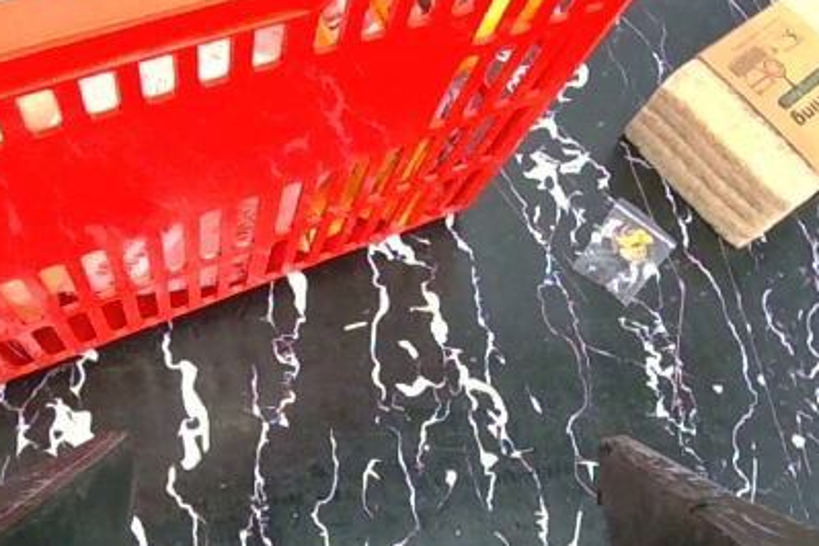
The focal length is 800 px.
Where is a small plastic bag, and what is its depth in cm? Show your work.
Location: (622, 257)
Opposite edges: (593, 231), (656, 274)
Span in pixels = sqrt((656 - 593)^2 + (274 - 231)^2) = 76 px
Actual span ≈ 4.1 cm
Depth = focal length * actual span / span in pixels = 800 * 4.1 / 76 = 43.2 cm
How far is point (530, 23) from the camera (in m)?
0.270
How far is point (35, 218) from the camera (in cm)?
24.4
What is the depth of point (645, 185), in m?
0.465
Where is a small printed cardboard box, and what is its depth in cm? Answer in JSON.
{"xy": [805, 99], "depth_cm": 43.8}
